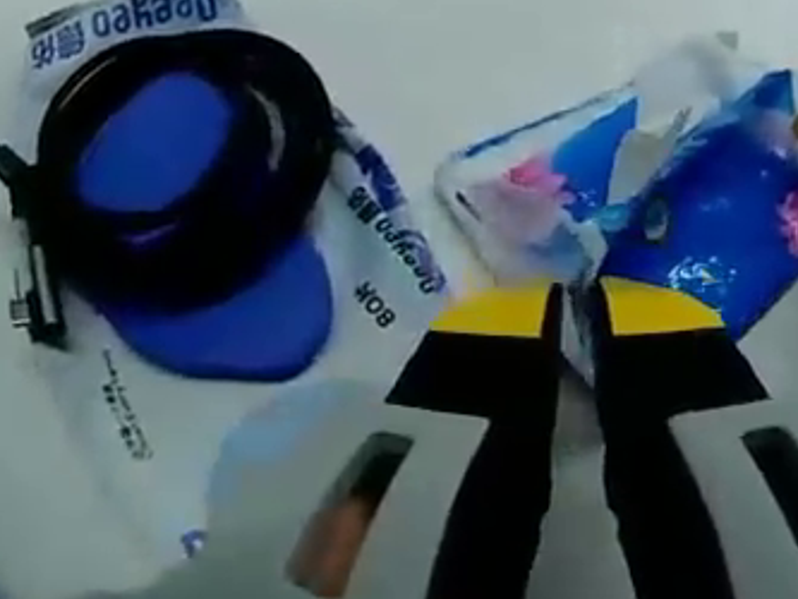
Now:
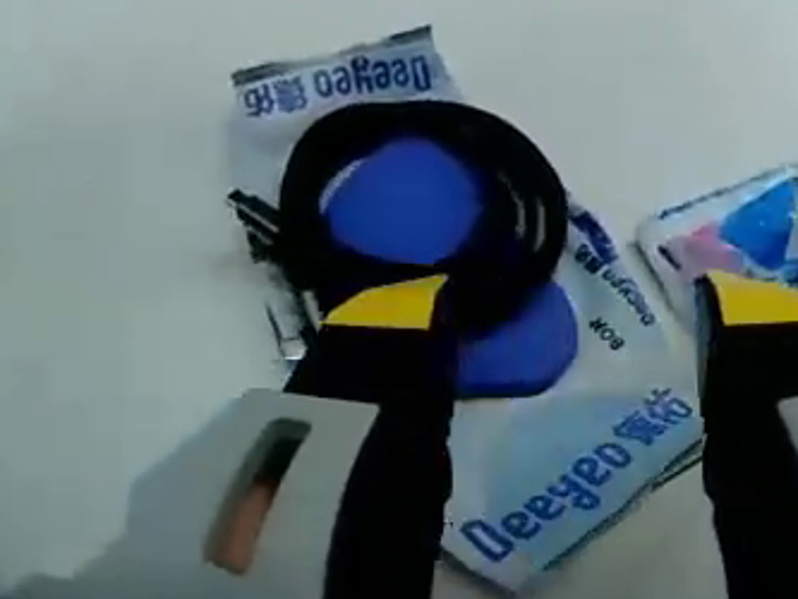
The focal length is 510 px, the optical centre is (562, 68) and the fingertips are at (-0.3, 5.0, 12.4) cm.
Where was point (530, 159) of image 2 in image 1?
[308, 87]
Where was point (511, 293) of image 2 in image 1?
[253, 247]
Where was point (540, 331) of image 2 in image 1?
[289, 300]
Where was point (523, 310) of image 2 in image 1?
[268, 270]
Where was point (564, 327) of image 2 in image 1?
[318, 295]
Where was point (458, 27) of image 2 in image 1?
out of view
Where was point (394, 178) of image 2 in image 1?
[152, 117]
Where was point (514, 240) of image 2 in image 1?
[262, 177]
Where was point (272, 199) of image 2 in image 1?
[28, 151]
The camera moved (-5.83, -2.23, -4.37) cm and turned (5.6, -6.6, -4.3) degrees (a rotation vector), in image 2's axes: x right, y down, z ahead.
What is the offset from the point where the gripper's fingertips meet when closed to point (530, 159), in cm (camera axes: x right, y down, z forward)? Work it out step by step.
Match in image 1: (308, 87)
Lens distortion: too large to triangulate
Depth by eye ≈ 20.7 cm
Right of the camera = (x - centre x) × depth / focal length = (530 - 562) × 20.7 / 510 = -1.3 cm
Down from the camera = (y - centre y) × depth / focal length = (159 - 68) × 20.7 / 510 = 3.7 cm
Offset = (right, down, depth) - fingertips = (-1.3, 3.7, 20.7) - (-0.3, 5.0, 12.4) = (-1.0, -1.3, 8.3) cm
Between the fingers? no
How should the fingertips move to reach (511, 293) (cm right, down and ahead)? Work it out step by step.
Match in image 1: (253, 247)
Lens distortion: too large to triangulate
Depth by eye ≈ 15.8 cm
Right of the camera ≈ -1.7 cm
Down from the camera ≈ 7.5 cm
Offset = (right, down, depth) - fingertips = (-1.7, 7.5, 15.8) - (-0.3, 5.0, 12.4) = (-1.4, 2.5, 3.4) cm
Between the fingers? no
